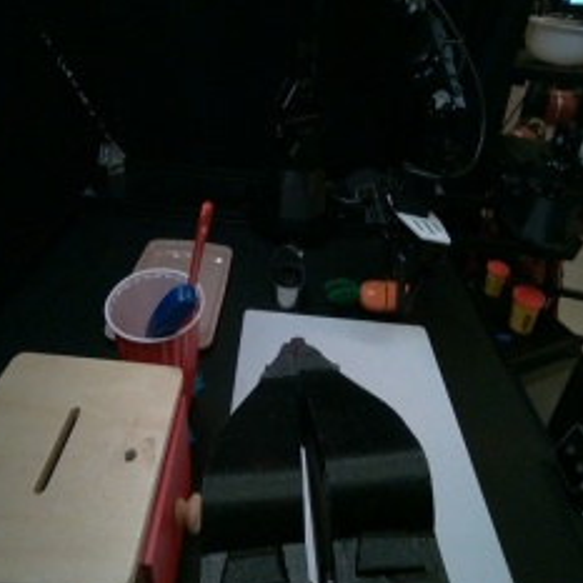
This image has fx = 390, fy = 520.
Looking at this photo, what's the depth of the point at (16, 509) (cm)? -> Around 24.4 cm.
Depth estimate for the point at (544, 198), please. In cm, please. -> Around 76.6 cm.
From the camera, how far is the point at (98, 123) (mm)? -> Around 844 mm.
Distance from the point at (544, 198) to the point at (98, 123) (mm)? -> Around 923 mm.
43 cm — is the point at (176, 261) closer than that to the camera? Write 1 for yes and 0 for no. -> 0
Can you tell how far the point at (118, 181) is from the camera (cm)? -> Around 82.2 cm.
